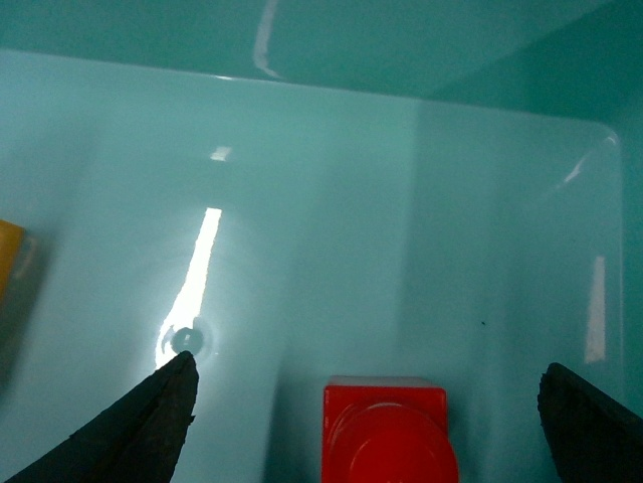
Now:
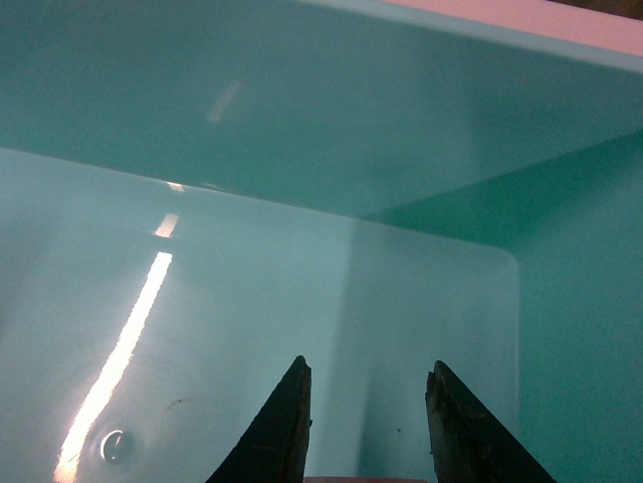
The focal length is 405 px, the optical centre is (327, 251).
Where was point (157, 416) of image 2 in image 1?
[224, 311]
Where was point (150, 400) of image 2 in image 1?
[216, 297]
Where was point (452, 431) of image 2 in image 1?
on the gripper
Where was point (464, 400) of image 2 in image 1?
on the gripper
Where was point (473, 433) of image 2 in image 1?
on the gripper
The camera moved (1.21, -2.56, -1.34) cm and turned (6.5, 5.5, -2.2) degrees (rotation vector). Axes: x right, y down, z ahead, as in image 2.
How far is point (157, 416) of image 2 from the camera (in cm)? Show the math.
Match in image 1: (224, 311)
Lens distortion: small
Without the rotation = (224, 311) rotated by (-6.5, -5.5, 2.2) degrees = (175, 357)
Parallax in y = 357 - 416 = -59 px
Pixels from centre = 357 - 251 = 106 px
Depth = (focal length × move down - pixels from centre × move ahead) / parallax = (405 × (-2.56) - 106 × (-1.34)) / (-59) = (-1036.8 - (-142.04)) / (-59) = -894.76 / (-59) = 15.2 cm
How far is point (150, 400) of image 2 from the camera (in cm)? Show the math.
Match in image 1: (216, 297)
Lens distortion: small
Without the rotation = (216, 297) rotated by (-6.5, -5.5, 2.2) degrees = (168, 341)
Parallax in y = 341 - 400 = -59 px
Pixels from centre = 341 - 251 = 90 px
Depth = (focal length × move down - pixels from centre × move ahead) / parallax = (405 × (-2.56) - 90 × (-1.34)) / (-59) = (-1036.8 - (-120.6)) / (-59) = -916.2 / (-59) = 15.5 cm
